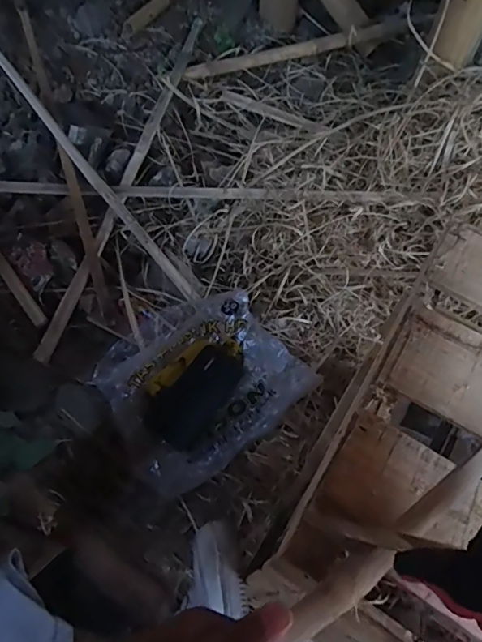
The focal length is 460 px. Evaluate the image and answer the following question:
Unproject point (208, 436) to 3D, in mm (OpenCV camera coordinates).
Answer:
(-49, 174, 696)

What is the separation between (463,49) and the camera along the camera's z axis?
2.981 feet

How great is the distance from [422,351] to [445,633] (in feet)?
0.630

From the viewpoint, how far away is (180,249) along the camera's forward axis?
0.882 metres

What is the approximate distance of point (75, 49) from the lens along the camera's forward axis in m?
1.085

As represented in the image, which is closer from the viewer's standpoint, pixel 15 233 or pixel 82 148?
pixel 15 233

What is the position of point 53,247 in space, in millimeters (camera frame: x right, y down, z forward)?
(-334, -131, 822)

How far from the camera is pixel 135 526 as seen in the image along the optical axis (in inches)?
25.03

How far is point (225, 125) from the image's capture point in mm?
1056

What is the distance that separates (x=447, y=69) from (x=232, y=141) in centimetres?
45.3

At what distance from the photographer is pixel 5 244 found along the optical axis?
84.2cm

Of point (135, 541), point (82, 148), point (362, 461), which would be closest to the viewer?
point (362, 461)

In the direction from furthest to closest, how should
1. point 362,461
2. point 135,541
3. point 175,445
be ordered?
point 175,445 > point 135,541 > point 362,461

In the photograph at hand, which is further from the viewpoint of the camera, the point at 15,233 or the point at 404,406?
the point at 15,233

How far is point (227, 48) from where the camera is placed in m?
1.141

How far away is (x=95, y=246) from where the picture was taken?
859 millimetres

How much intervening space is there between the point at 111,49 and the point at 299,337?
33.52 inches

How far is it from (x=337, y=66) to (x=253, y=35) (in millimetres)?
241

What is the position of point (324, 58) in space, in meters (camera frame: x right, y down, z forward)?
(0.204, -0.643, 1.133)

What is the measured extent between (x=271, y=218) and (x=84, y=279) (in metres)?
0.363

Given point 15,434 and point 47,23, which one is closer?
point 15,434

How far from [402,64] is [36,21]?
88.3 cm

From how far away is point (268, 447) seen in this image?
68.2 centimetres
